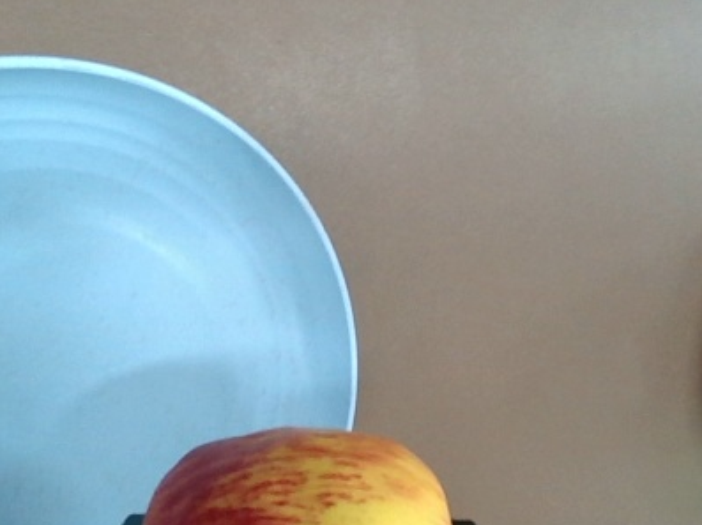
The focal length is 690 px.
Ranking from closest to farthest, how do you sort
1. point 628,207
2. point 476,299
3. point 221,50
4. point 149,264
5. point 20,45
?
point 20,45 < point 149,264 < point 221,50 < point 476,299 < point 628,207

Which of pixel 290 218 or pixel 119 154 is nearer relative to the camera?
pixel 119 154

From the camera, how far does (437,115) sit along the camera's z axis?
12.36 inches

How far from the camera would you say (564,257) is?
1.268 feet

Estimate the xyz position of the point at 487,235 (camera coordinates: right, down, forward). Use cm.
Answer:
(6.7, -1.3, 34.2)

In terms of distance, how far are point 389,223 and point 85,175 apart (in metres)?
0.134

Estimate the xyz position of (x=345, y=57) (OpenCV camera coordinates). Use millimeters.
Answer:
(-2, -81, 279)

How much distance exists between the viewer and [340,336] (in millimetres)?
254

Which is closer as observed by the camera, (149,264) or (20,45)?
(20,45)

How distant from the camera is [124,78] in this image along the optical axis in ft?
0.653

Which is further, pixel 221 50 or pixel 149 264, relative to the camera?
pixel 221 50

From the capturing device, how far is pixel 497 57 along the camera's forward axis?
339mm

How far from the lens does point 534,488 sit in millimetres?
384

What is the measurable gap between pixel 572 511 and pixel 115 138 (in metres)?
0.348

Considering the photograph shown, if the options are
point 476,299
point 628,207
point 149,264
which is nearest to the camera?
point 149,264

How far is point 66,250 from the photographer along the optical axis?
206mm

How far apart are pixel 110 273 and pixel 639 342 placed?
1.178 feet

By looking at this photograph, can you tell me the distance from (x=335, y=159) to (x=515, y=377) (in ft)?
0.539

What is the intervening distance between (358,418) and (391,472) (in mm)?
168

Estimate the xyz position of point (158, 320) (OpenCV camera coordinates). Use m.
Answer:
(-0.064, 0.020, 0.226)

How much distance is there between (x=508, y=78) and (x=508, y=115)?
0.018m

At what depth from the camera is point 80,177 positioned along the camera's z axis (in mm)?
206

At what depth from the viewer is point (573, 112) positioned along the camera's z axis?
1.256 feet
